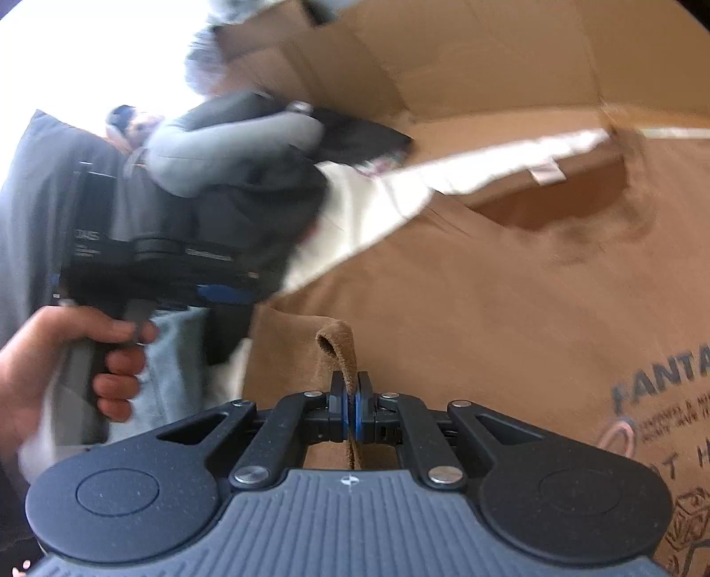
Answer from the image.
In this photo, of the point at (475, 458) and the point at (316, 256), the more distant one is the point at (316, 256).
The Euclidean distance from the point at (316, 256) to the point at (205, 454) measures 0.275 m.
The z-distance from the camera to the point at (622, 206) is 0.165 m.
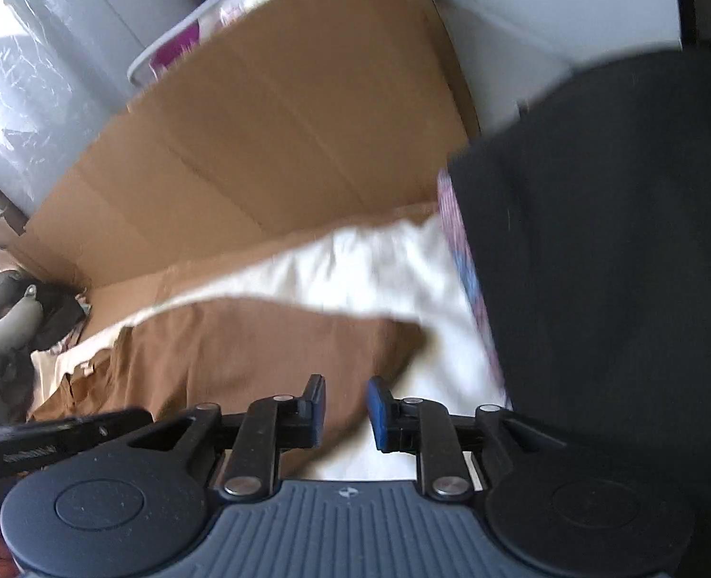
In this photo, of the point at (426, 170) and the point at (379, 58), the more distant one is the point at (426, 170).
The Euclidean distance from the point at (174, 105) to the point at (379, 58) measures 0.154 m.
The z-distance from the camera to the point at (174, 105) is 0.218 m.
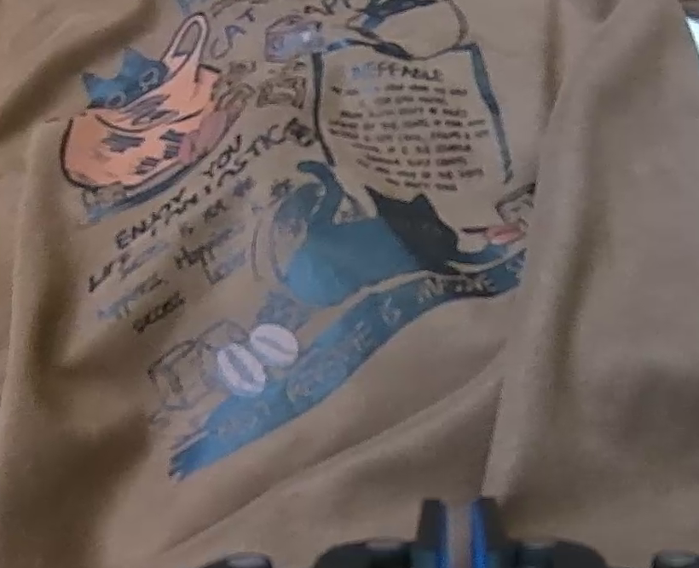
In this photo, of the point at (456, 25) and the point at (620, 226), the more distant one is the point at (456, 25).
The Euclidean distance from the point at (180, 376) to the point at (112, 122) measures 0.138 m.
The z-distance from the camera to the point at (180, 376) is 0.214 m.
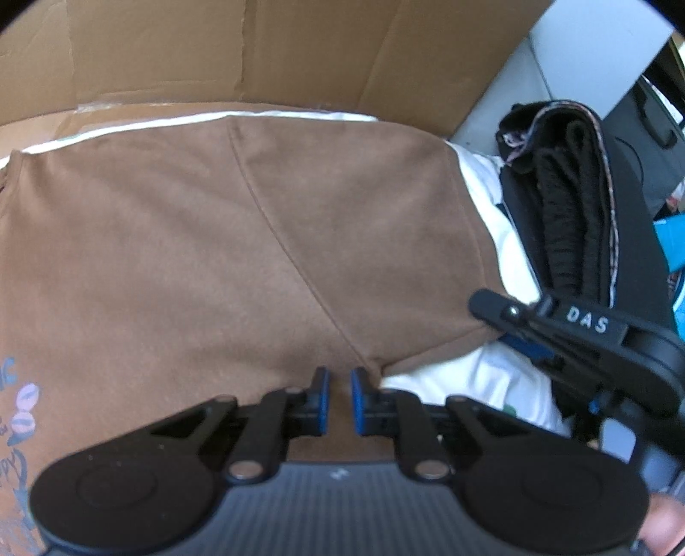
In this photo, of the point at (447, 246) and the point at (162, 245), the more distant one is the point at (447, 246).
The Euclidean distance from the point at (564, 154) to the point at (162, 245) measures 0.325 m.
The z-distance from the camera to the point at (140, 351) is 0.154 m.
